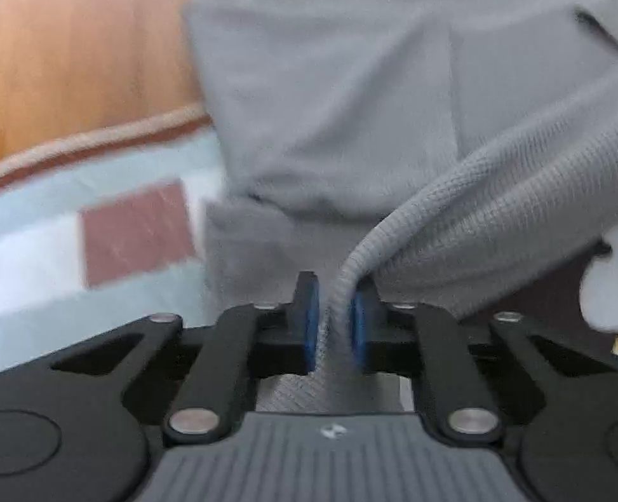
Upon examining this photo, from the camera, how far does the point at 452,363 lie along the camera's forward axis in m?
0.08

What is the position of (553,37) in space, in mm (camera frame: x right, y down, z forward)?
(180, -153, 289)

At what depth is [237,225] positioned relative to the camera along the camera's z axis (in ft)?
0.76

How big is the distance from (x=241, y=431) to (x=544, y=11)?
0.37 m

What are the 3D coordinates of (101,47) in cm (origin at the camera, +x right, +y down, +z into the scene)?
(-18.7, -17.3, 36.3)

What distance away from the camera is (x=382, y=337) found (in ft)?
0.33

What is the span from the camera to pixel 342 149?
25.1 centimetres

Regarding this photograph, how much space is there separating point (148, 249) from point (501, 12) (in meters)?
0.30

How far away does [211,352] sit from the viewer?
0.289 feet

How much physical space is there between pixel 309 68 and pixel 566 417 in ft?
0.88

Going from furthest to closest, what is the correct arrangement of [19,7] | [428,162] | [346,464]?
1. [19,7]
2. [428,162]
3. [346,464]

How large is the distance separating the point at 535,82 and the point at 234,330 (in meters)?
0.27

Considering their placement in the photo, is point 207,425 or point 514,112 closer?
point 207,425

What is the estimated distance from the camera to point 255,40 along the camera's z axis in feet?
1.01

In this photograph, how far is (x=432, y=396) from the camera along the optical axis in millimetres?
73

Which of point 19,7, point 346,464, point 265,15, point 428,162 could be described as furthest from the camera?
point 19,7

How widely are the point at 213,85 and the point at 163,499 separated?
27.4 cm

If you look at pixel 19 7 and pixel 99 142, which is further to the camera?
pixel 19 7

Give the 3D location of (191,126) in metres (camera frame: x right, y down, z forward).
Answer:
(-0.076, -0.079, 0.291)

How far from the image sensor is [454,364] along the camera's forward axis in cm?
8.1

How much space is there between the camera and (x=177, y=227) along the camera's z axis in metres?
0.26

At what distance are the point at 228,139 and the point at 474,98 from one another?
0.15 metres
